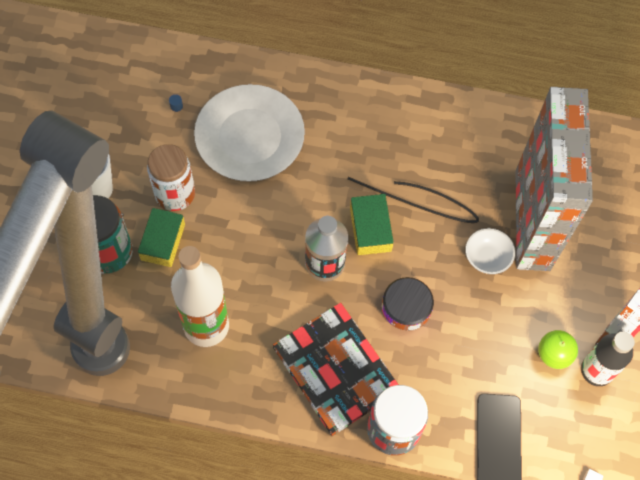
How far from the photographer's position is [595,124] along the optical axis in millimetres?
1918

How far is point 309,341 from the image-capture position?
1719 millimetres

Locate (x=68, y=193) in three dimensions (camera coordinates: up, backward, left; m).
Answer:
(0.055, -1.241, 0.298)

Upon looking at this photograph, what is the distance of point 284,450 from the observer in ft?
7.927

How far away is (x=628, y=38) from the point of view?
2.890 metres

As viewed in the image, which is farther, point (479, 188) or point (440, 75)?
point (440, 75)

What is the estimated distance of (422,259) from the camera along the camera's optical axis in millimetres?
1804

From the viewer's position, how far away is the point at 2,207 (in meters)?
1.826

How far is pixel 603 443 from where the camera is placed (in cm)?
168.3

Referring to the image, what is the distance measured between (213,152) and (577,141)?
64.5 cm

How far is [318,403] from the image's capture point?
167.8 centimetres

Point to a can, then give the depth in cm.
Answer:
(407,303), 173.4 cm

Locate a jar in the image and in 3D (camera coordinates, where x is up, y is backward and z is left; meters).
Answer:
[397,420], at (-0.270, -1.565, -0.116)

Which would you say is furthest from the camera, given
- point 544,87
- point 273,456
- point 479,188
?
point 544,87

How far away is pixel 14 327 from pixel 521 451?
2.800 ft

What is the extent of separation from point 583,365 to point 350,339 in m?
0.384

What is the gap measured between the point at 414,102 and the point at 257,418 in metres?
0.653

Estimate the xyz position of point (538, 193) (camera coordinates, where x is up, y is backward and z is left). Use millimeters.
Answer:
(74, -1656, -345)

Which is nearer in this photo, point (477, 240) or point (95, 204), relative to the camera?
point (95, 204)
